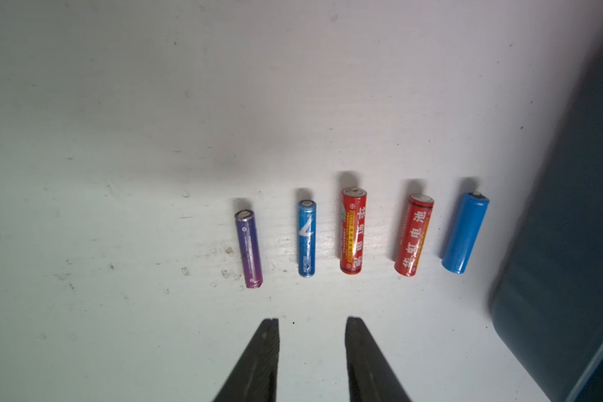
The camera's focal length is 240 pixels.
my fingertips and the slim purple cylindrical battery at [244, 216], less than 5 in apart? Yes.
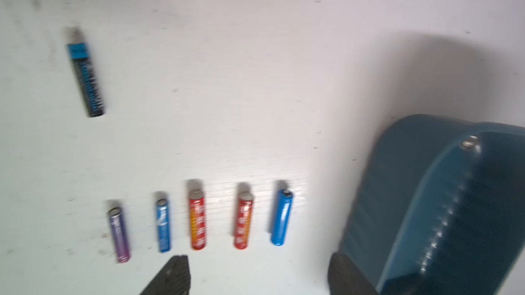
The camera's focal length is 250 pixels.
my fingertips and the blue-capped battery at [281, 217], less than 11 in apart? Yes.
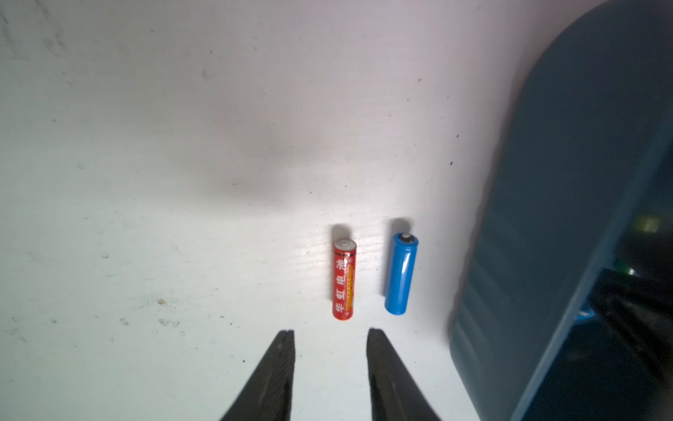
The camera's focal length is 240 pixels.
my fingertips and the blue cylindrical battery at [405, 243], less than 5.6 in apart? Yes.
